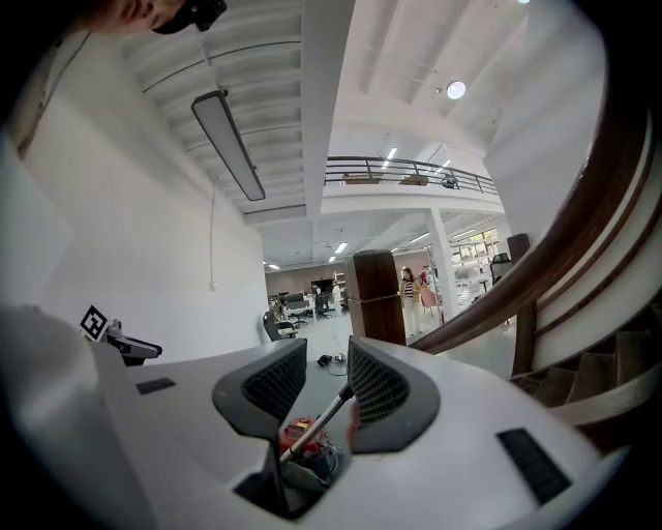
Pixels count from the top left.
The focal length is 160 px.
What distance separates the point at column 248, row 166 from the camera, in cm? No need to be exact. I'd estimate 111 cm.
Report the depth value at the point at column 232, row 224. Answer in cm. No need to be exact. 209 cm.
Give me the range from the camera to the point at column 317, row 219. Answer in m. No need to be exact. Somewhere near 2.89 m.
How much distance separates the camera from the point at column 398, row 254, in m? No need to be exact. Estimated at 5.82 m.
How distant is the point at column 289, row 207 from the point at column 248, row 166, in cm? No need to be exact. Straight line: 155 cm.
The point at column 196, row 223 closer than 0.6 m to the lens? no
